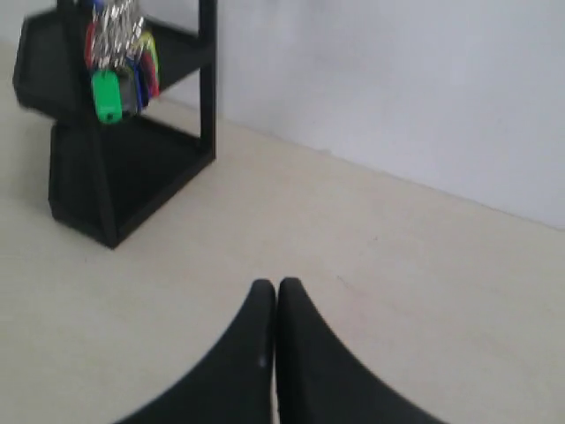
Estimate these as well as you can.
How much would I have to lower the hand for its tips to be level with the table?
~31.0cm
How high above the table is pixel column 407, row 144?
~6.6cm
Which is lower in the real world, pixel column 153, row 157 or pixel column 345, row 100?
pixel column 153, row 157
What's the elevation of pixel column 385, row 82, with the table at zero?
~15.0cm
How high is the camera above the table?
~41.1cm
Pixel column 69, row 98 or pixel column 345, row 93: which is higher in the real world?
pixel column 69, row 98
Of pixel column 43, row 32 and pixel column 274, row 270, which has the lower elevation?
pixel column 274, row 270
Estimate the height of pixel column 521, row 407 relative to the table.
~0.0cm
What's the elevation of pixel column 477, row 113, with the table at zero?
~14.2cm
